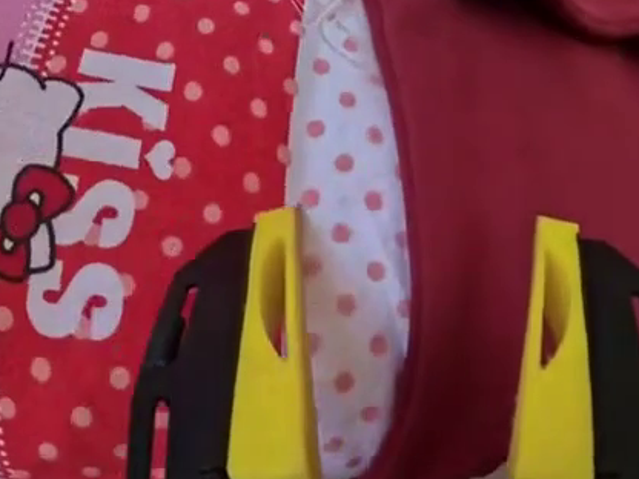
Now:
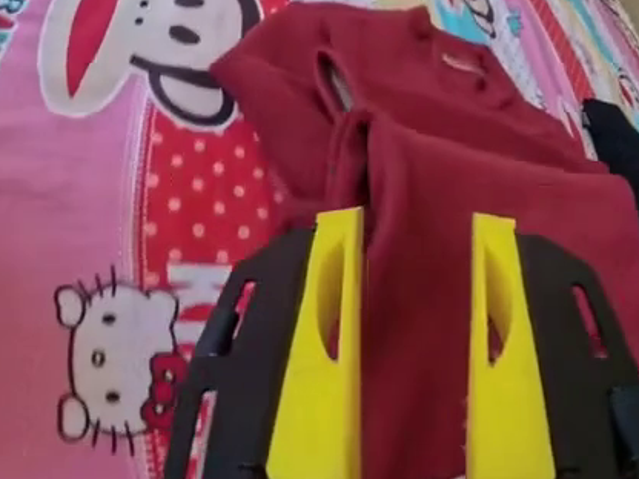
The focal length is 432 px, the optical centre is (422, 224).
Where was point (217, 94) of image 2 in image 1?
out of view
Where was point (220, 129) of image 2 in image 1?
out of view
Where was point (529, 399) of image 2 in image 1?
moved
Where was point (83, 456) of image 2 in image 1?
out of view
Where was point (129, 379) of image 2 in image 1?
out of view
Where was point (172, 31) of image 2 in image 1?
out of view
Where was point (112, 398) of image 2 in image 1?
out of view
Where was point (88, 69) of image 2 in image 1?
out of view
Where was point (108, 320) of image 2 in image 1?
out of view
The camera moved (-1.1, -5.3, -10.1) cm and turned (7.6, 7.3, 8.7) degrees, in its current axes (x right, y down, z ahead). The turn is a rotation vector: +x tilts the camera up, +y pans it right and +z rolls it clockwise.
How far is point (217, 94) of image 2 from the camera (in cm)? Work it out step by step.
In image 1: out of view, so can't triangulate
Depth by eye ≈ 28.6 cm
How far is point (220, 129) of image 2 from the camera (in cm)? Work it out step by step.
In image 1: out of view, so can't triangulate
Depth by eye ≈ 27.6 cm
